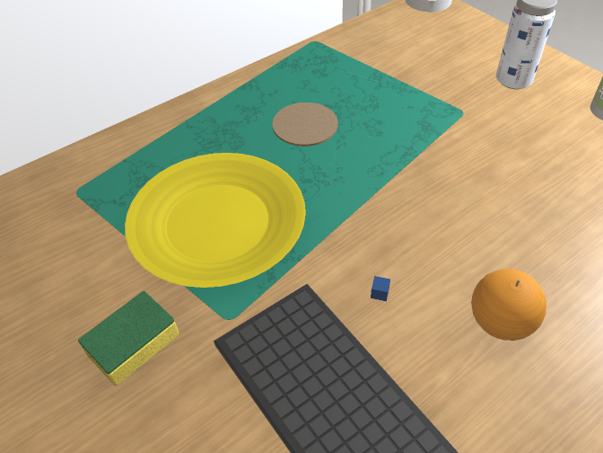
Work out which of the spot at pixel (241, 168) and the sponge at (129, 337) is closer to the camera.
The sponge at (129, 337).

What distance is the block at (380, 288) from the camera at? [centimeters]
68.0 centimetres.

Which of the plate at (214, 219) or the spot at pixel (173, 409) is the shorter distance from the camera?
The spot at pixel (173, 409).

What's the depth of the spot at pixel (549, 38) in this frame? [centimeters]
237.4 centimetres.

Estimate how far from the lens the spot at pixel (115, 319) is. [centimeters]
64.6 centimetres.

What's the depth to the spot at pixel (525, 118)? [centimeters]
90.6 centimetres.

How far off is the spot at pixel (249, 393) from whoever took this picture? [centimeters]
61.7 centimetres.

